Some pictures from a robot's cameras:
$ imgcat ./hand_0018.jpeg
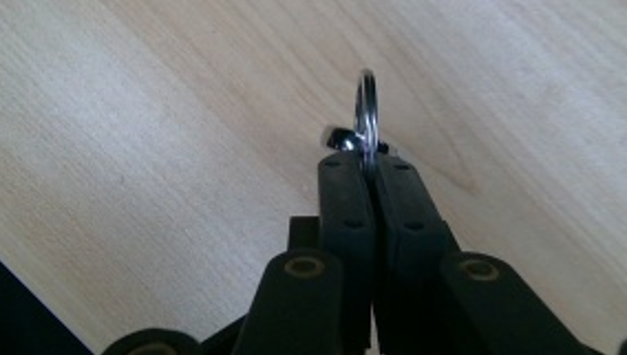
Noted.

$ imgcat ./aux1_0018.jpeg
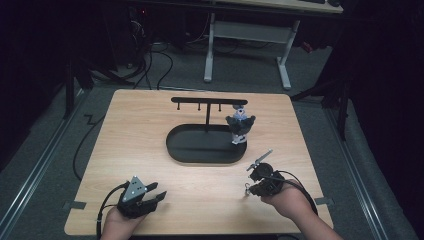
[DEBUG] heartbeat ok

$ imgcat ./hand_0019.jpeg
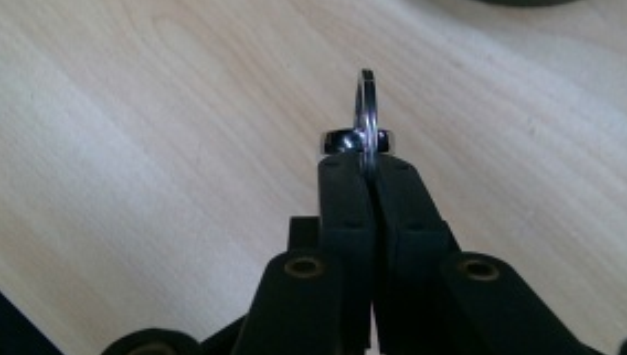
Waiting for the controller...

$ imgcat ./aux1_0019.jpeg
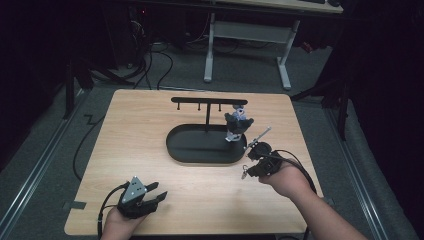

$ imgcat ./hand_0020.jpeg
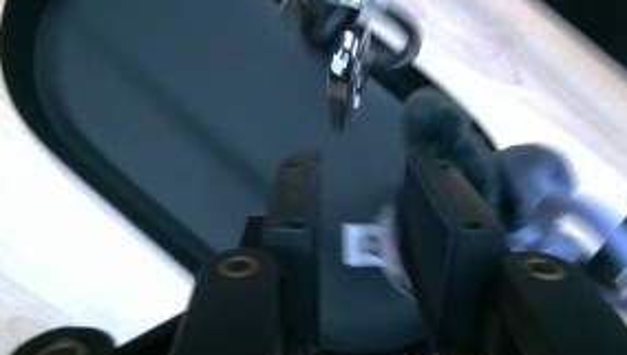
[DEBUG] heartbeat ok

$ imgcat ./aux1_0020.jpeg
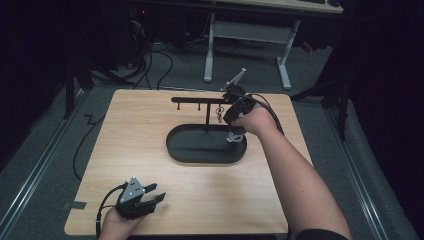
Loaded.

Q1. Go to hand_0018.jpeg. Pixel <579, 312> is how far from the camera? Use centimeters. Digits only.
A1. 15.7

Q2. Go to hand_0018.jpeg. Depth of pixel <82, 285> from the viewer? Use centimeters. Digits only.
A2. 16.9

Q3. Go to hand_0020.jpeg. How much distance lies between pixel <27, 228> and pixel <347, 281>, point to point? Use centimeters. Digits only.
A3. 18.3

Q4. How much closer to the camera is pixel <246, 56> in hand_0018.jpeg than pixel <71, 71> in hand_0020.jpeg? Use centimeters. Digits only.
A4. 11.6

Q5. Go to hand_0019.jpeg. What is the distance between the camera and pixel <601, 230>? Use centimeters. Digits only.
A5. 20.0

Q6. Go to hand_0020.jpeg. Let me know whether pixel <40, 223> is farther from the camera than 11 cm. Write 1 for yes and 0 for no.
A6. 1

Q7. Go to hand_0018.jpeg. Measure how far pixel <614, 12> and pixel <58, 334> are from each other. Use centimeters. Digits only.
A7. 22.2

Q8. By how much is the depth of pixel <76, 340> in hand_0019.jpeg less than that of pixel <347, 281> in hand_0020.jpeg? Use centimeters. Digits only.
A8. 5.0

